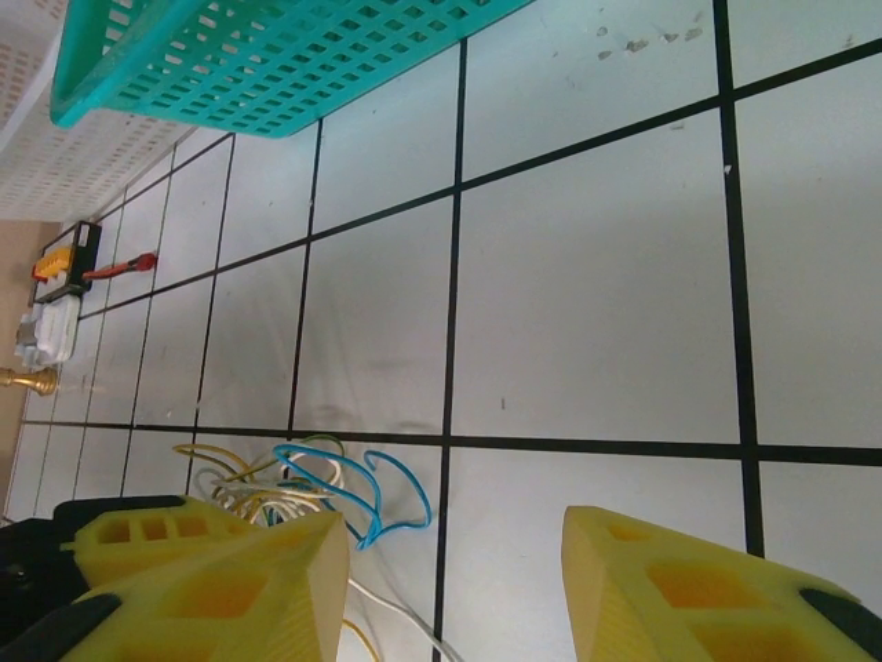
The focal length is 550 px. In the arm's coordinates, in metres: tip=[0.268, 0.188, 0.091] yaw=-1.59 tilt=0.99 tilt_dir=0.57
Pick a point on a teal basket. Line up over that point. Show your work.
Teal basket: pixel (262, 68)
Spot straight below the gripper: (640, 523)
Gap right in the image ≈ -0.115 m
Gap up in the image ≈ 0.185 m
Image right, in the arm's axes = (cos(yaw), sin(yaw)) = (cos(-1.59), sin(-1.59)) = (-0.019, -1.000)
Image up, in the arm's axes = (-sin(yaw), cos(yaw)) = (1.000, -0.019)
Move = gap right × image right + gap up × image up = -0.115 × (-0.019, -1.000) + 0.185 × (1.000, -0.019) = (0.187, 0.111) m
Goal = tip + move = (0.268, 0.188) + (0.187, 0.111) = (0.455, 0.299) m
Length of the move = √(0.187² + 0.111²) = 0.217 m
Lined up before the move (within 0.02 m)? 0.217 ≥ 0.02, so no
